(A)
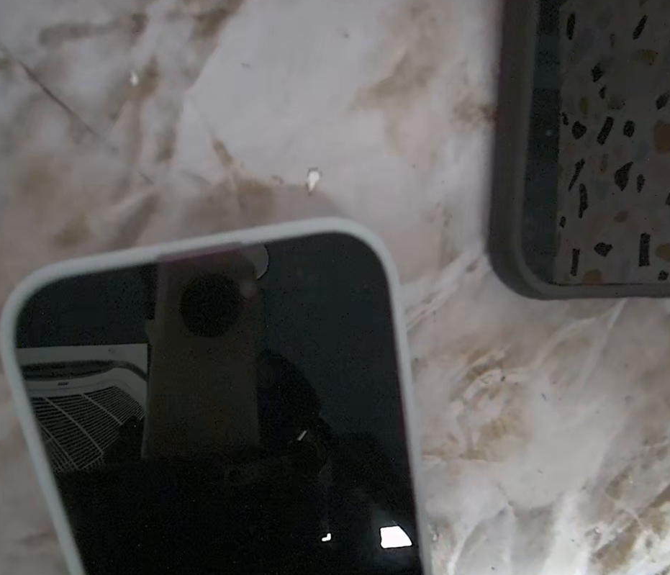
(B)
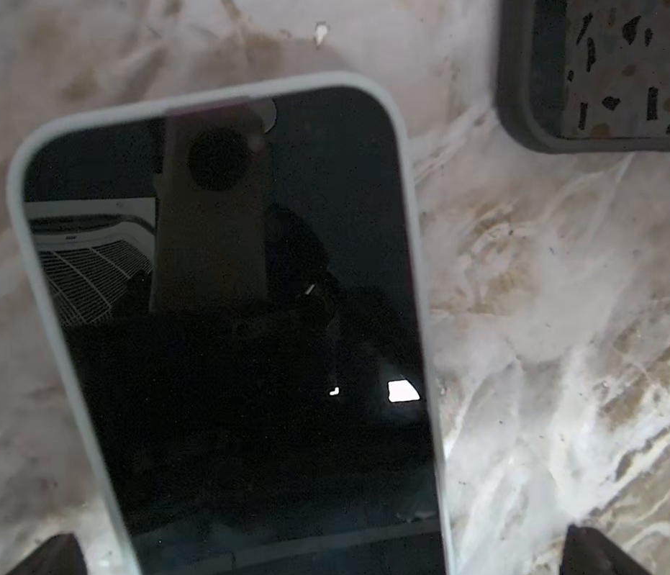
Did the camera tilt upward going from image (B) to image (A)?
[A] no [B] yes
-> B
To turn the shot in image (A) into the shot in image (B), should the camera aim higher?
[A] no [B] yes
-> A
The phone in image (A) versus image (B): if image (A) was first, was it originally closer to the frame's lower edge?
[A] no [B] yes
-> B
